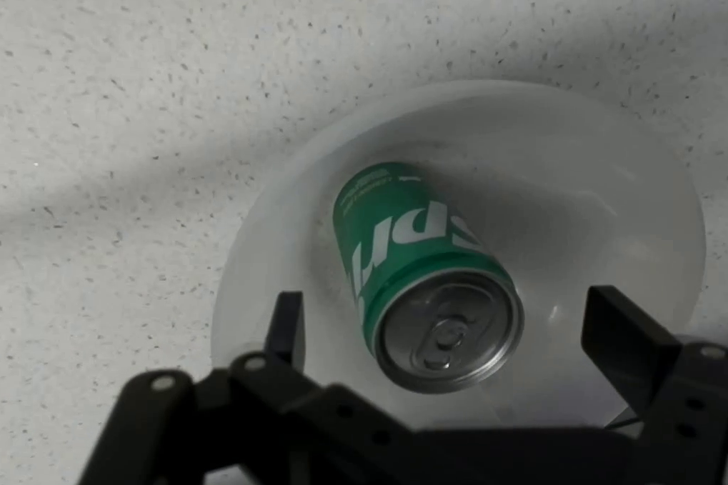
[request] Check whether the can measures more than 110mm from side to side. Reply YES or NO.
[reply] NO
